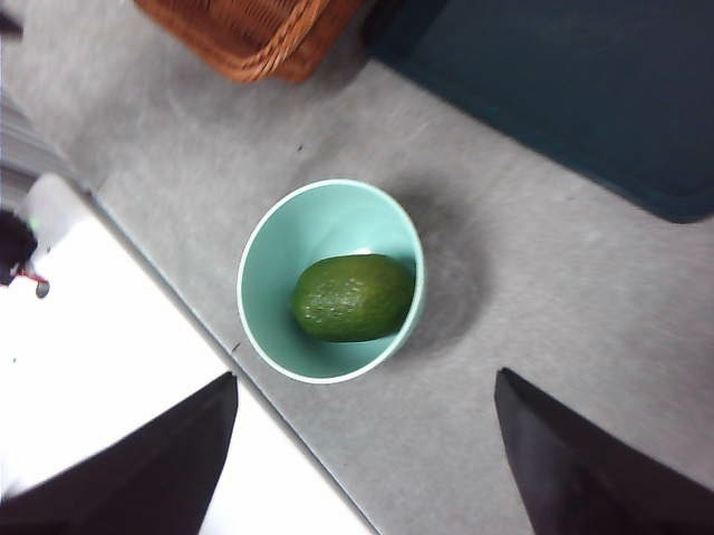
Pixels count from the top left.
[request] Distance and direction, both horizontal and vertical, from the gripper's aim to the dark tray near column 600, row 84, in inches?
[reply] 5.5 in right; 2.5 in up
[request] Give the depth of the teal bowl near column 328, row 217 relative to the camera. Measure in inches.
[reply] 12.9 in
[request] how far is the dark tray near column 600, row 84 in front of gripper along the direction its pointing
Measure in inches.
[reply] 8.5 in
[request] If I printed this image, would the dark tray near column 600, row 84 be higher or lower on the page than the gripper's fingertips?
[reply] Higher
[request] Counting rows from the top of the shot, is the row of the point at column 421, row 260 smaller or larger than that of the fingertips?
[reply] Smaller
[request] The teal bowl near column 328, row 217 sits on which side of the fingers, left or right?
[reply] Left
